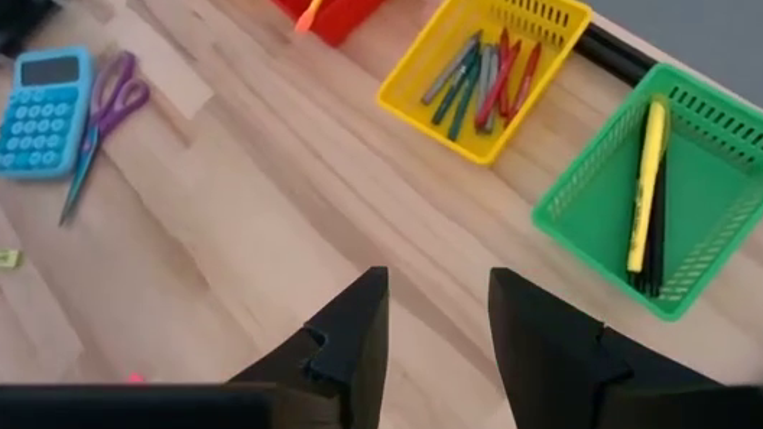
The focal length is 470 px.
Input: With respect to the gripper, is the yellow bin crayons seen at (487, 72) located on the left or on the right?
Output: right
Input: The green bin pens seen at (646, 188): left or right of the hand?
Output: right
Input: With 0.2 m more along my pointing direction, would I still be short of the yellow bin crayons seen at (487, 72)?
Output: Yes
Input: how far do I still have to push forward to be even with the green bin pens seen at (646, 188)
(in metres) Digits only.
Output: 0.229
Input: you need to point at the yellow bin crayons seen at (487, 72) - up or down in your camera picture?
Output: up
